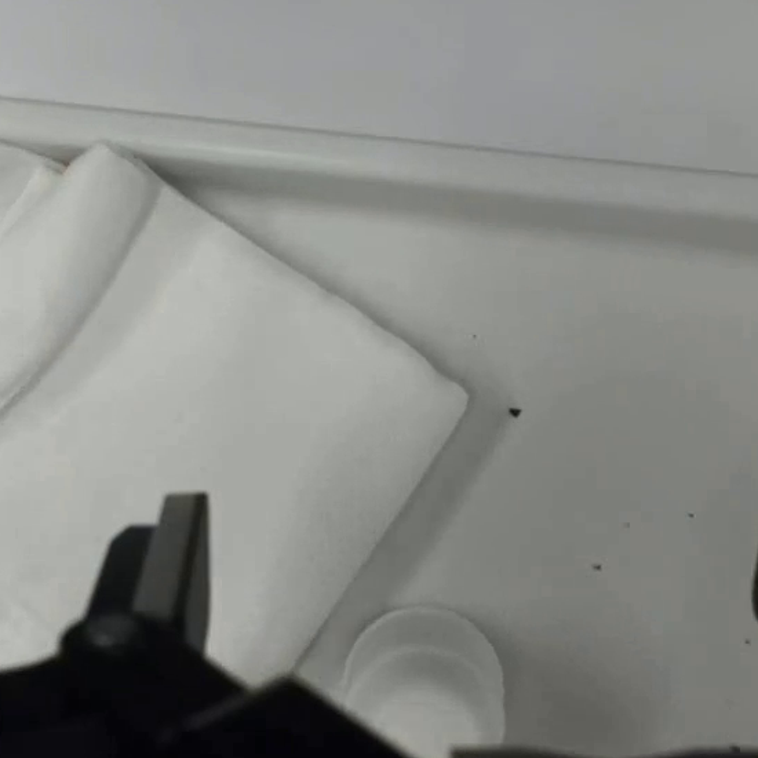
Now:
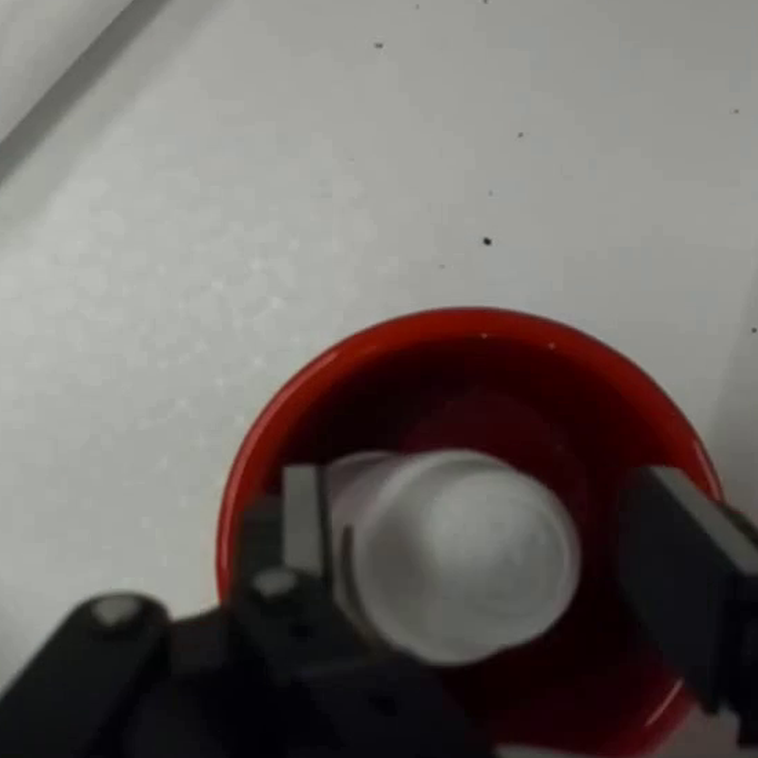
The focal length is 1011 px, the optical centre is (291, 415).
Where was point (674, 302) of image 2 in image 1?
out of view
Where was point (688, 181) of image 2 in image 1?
out of view
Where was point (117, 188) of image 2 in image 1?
hidden
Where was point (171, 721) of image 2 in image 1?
on the gripper
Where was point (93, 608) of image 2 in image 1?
on the gripper
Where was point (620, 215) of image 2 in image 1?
out of view
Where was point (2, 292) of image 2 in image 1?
out of view
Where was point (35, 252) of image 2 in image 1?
out of view
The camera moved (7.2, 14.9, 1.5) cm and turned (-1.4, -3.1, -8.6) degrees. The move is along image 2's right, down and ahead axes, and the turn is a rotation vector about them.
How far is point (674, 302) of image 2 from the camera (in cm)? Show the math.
In image 1: out of view, so can't triangulate
Depth by eye ≈ 25.5 cm
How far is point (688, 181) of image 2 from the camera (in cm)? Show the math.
In image 1: out of view, so can't triangulate
Depth by eye ≈ 25.6 cm
